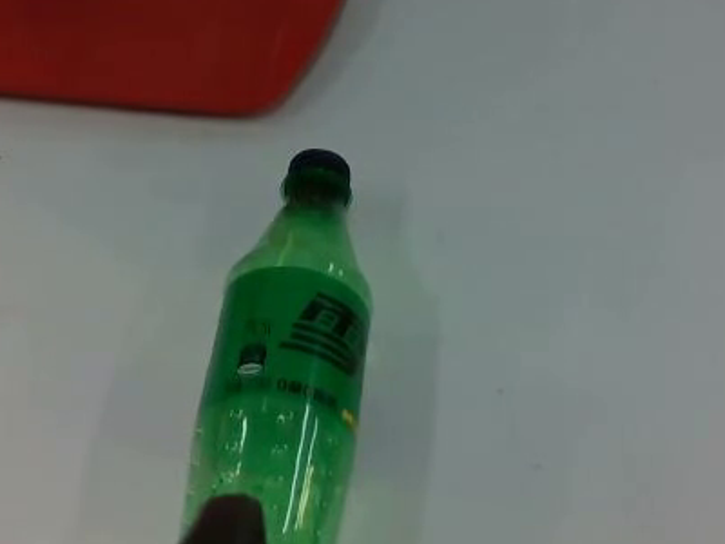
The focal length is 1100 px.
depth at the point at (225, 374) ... 40.2 centimetres
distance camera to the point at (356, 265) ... 47.5 centimetres
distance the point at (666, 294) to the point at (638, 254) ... 2.5 centimetres
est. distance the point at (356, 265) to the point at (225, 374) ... 9.6 centimetres
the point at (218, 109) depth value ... 56.2 centimetres
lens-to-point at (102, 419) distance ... 45.0 centimetres
